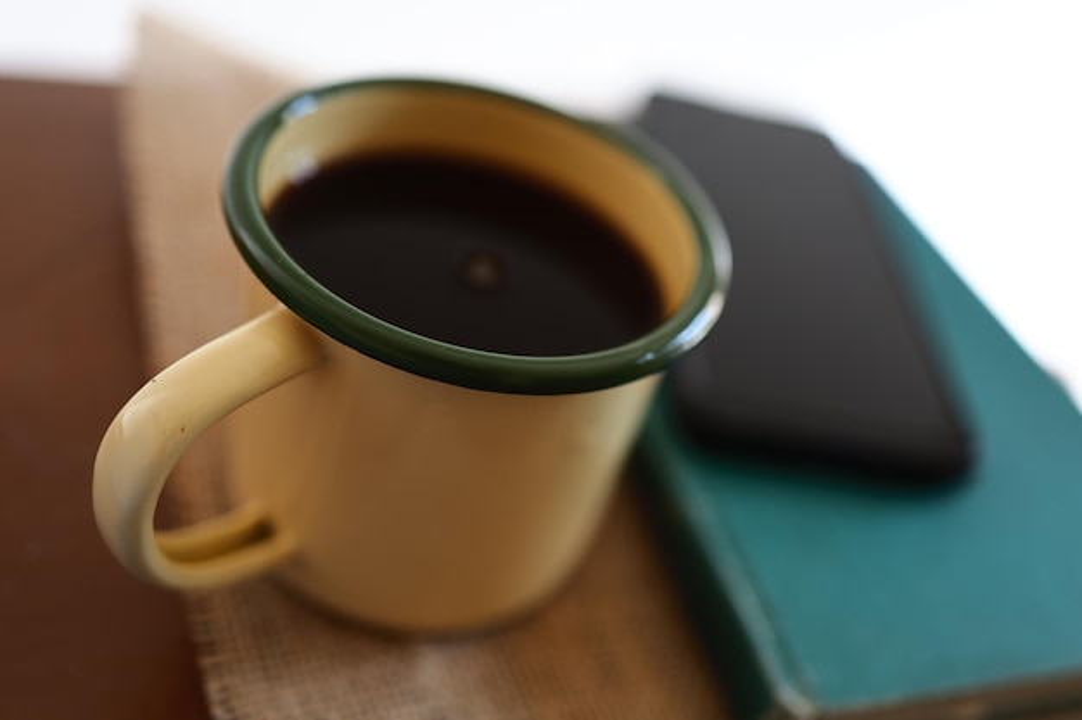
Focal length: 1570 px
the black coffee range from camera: 303 millimetres.
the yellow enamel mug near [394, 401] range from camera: 254 millimetres.
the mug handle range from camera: 239 millimetres.
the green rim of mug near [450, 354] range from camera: 243 millimetres.
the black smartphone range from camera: 362 millimetres.
